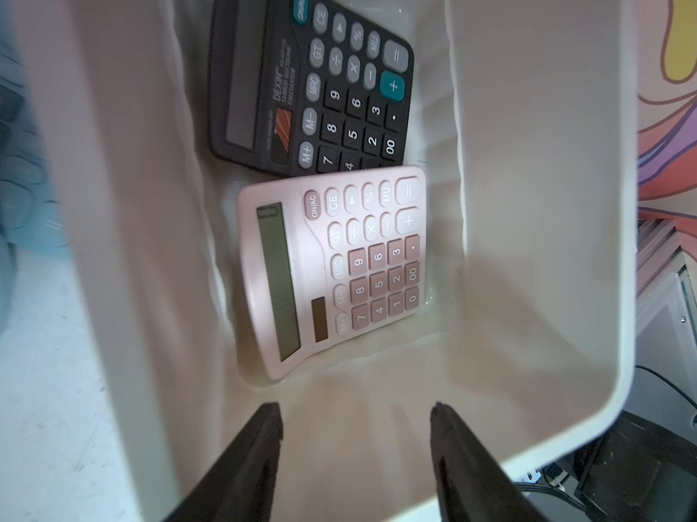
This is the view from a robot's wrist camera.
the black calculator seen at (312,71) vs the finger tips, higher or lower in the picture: Higher
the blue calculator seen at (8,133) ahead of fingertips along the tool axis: 104mm
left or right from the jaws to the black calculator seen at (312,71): Left
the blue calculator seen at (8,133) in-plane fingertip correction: 184mm to the left; 73mm up
